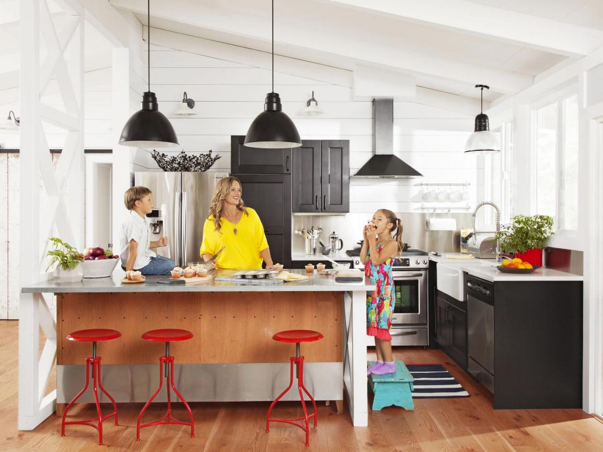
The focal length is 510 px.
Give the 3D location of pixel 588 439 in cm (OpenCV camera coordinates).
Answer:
(179, 134, 319)

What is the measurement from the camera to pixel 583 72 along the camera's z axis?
3785mm

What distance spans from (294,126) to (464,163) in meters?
3.28

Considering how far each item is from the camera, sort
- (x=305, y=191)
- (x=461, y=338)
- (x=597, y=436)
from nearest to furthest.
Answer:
(x=597, y=436) < (x=461, y=338) < (x=305, y=191)

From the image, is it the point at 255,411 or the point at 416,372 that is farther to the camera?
the point at 416,372

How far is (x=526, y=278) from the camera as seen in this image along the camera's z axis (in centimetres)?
371

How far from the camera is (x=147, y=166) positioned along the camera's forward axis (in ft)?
19.4

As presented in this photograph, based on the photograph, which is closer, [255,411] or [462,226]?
[255,411]

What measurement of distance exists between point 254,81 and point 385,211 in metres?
2.98

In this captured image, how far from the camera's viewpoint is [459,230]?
6.16 metres

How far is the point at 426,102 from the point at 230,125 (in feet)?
7.76

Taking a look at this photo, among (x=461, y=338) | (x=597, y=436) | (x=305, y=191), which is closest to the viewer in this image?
(x=597, y=436)

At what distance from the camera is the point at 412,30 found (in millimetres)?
4566

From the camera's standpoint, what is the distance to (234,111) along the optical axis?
19.9ft

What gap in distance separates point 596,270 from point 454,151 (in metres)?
2.83

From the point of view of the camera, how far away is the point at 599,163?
3.65m

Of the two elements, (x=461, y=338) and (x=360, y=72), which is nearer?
(x=461, y=338)

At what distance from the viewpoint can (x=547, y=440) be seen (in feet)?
10.4

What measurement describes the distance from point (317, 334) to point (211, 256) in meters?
1.39

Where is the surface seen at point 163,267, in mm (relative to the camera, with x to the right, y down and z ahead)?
(-1025, 305, 3779)

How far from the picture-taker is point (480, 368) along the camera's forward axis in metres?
4.02

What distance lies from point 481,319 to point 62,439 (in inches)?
121

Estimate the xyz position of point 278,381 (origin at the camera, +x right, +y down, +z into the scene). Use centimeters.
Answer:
(-16, 112, 367)
